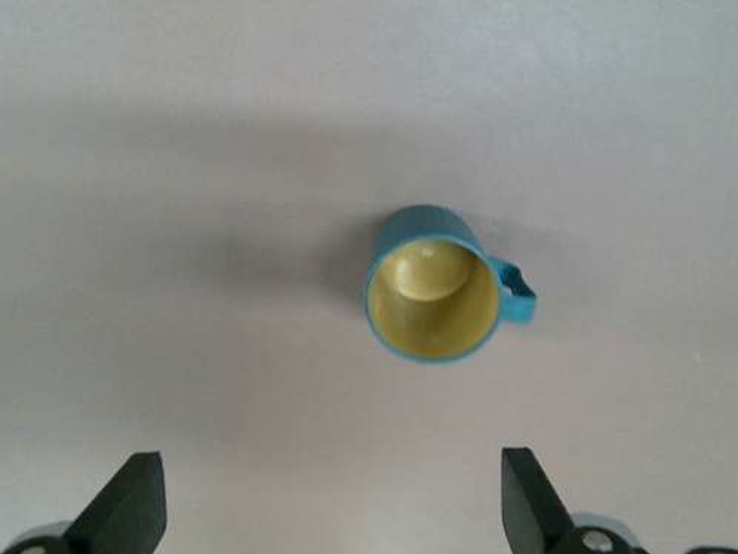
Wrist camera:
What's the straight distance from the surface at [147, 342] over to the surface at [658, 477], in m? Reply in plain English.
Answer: A straight line from the surface at [147, 342] to the surface at [658, 477] would be 0.427 m long.
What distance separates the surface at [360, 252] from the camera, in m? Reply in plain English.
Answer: The camera is separated from the surface at [360, 252] by 0.421 m.
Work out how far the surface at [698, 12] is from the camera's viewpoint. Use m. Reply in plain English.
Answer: From the viewpoint of this photo, the surface at [698, 12] is 0.353 m away.
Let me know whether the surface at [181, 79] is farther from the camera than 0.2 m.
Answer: Yep
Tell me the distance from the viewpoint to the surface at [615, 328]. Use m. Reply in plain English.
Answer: From the lens, the surface at [615, 328] is about 0.429 m away.
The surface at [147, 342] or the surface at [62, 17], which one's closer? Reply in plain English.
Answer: Out of the surface at [62, 17] and the surface at [147, 342], closest to the camera is the surface at [62, 17].
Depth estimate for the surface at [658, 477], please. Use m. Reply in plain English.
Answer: The camera's distance to the surface at [658, 477] comes out to 0.472 m.
